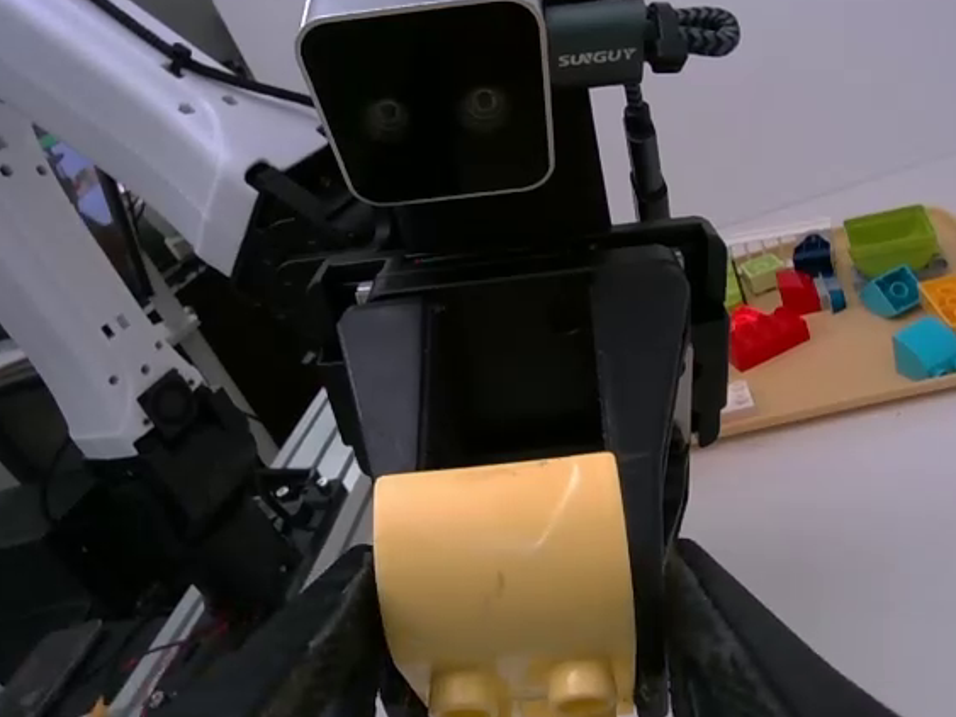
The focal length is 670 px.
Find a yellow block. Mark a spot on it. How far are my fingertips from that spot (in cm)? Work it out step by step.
Where the fingertips would meet: at (524, 580), depth ~ 9.5 cm
Yellow block: at (501, 561), depth ~ 8.7 cm
Forward = object depth - fingertip depth = 8.7 - 9.5 = -0.8 cm
Right of the fingertips ~ -0.3 cm
Down from the fingertips ~ -0.5 cm
Total distance = sqrt(forward**2 + right**2 + down**2) = sqrt((-0.8)**2 + (-0.3)**2 + (-0.5)**2) = 1.0 cm
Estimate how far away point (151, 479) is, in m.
0.383
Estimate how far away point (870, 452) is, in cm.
42.4
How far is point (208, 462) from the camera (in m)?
0.411
